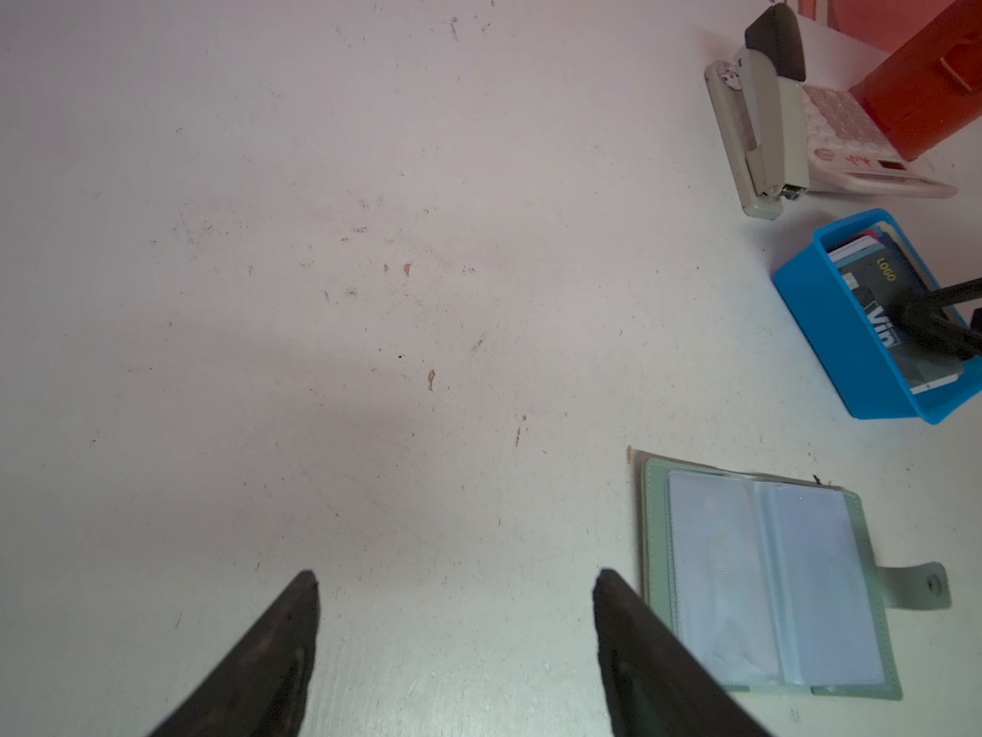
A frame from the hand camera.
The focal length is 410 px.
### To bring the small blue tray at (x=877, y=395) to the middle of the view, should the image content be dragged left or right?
Left.

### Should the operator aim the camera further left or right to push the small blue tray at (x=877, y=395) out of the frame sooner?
Left.

